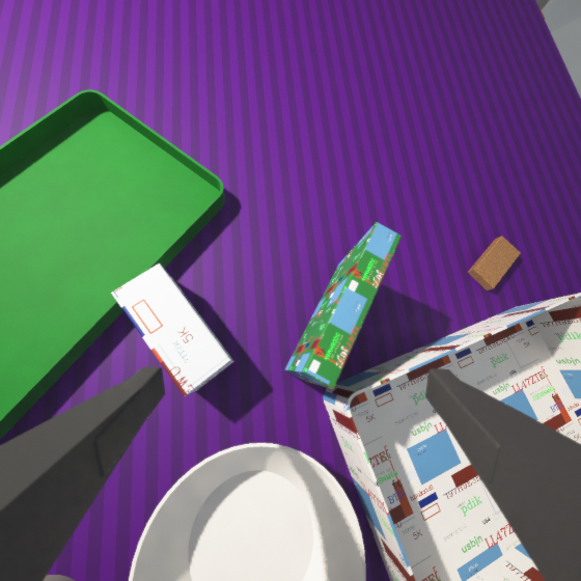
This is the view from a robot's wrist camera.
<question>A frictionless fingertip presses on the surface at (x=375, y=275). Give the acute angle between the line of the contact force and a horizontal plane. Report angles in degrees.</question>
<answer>90</answer>
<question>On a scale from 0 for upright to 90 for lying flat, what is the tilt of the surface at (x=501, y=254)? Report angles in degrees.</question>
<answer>90</answer>
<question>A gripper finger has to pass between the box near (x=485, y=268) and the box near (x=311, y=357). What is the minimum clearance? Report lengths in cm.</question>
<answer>11.0</answer>
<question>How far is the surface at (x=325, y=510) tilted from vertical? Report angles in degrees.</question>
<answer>40</answer>
